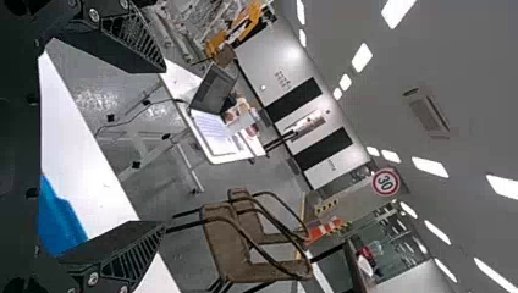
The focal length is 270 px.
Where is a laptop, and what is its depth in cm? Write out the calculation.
Location: (218, 82)
Opposite edges: (211, 65), (214, 155)
Size in pixels = √((214 − 211)² + (155 − 65)²) = 90 px
True size ≈ 39.6 cm
Distance from the camera = focal length × true size ÷ size in pixels = 270 × 39.6 ÷ 90 = 118.8 cm
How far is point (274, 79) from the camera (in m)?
8.770
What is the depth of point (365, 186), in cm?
781.6
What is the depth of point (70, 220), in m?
0.289
